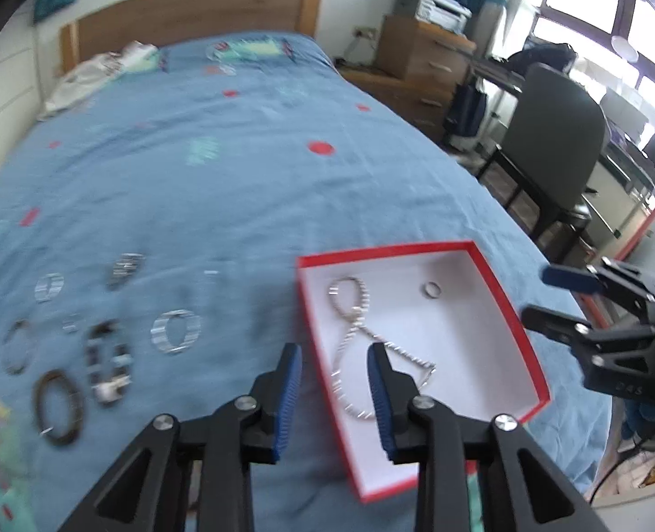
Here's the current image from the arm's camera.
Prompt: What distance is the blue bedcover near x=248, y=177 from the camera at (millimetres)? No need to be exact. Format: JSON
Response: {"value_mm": 364}

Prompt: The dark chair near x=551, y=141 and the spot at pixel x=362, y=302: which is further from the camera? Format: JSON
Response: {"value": "dark chair near x=551, y=141"}

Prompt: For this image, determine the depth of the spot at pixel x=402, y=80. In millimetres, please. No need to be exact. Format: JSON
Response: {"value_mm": 1327}

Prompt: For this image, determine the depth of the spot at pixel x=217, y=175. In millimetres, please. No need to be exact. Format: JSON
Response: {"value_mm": 360}

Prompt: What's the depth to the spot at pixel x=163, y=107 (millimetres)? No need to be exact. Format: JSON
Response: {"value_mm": 526}

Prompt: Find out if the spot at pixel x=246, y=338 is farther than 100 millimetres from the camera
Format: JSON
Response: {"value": true}

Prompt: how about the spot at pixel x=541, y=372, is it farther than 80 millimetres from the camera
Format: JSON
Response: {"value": true}

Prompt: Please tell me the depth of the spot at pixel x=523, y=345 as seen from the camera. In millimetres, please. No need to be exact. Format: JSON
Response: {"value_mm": 222}

